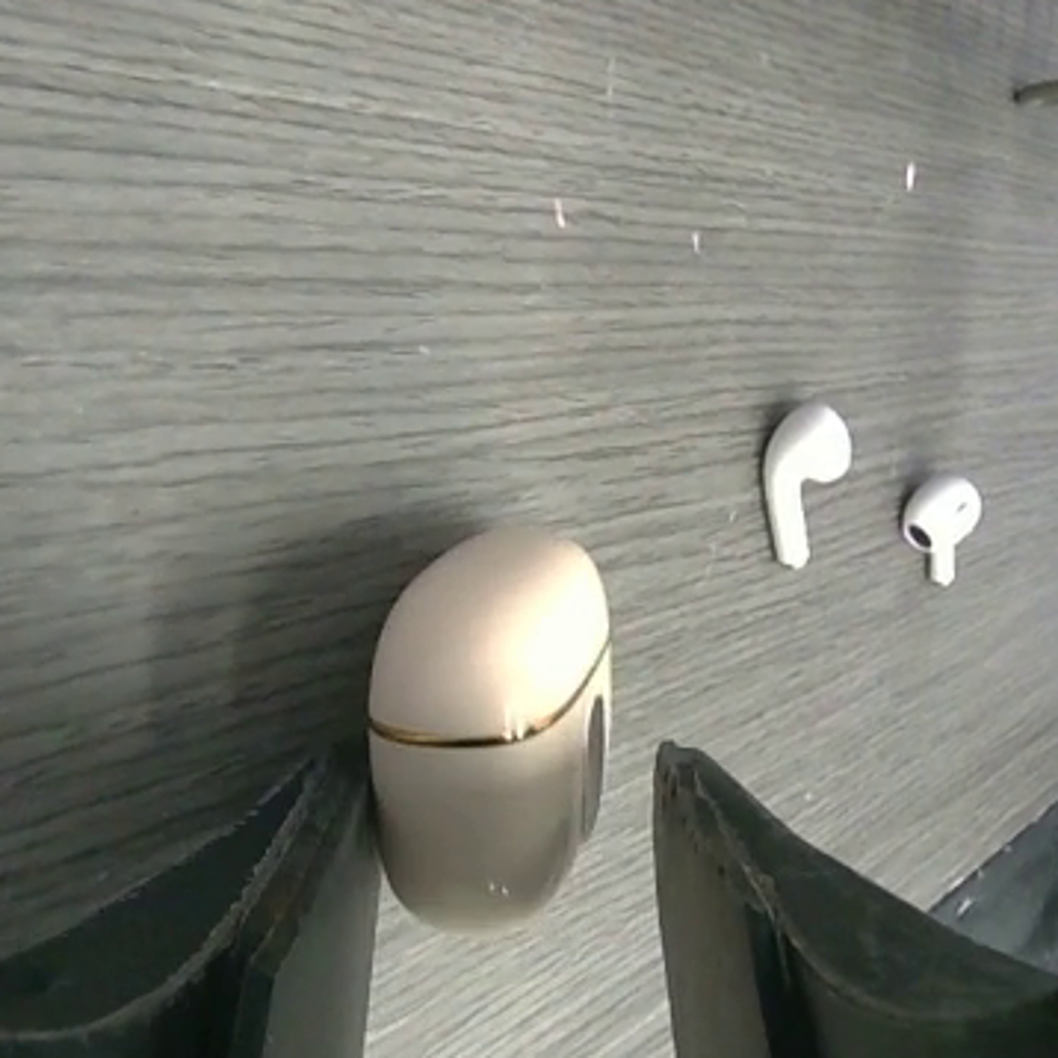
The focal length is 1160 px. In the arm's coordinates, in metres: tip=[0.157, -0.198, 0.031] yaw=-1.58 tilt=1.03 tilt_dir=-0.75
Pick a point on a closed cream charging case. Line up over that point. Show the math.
Closed cream charging case: pixel (495, 722)
Where the gripper would land: (517, 765)
Gap right in the image ≈ -0.019 m
Gap up in the image ≈ 0.013 m
Image right, in the arm's axes = (cos(yaw), sin(yaw)) = (cos(-1.58), sin(-1.58)) = (-0.009, -1.000)
Image up, in the arm's axes = (-sin(yaw), cos(yaw)) = (1.000, -0.009)
Move = gap right × image right + gap up × image up = -0.019 × (-0.009, -1.000) + 0.013 × (1.000, -0.009) = (0.013, 0.019) m
Target = tip + move = (0.157, -0.198) + (0.013, 0.019) = (0.170, -0.179) m
Distance to move = √(0.013² + 0.019²) = 0.023 m
Lined up to begin with (within 0.02 m)? 0.023 ≥ 0.02, so no
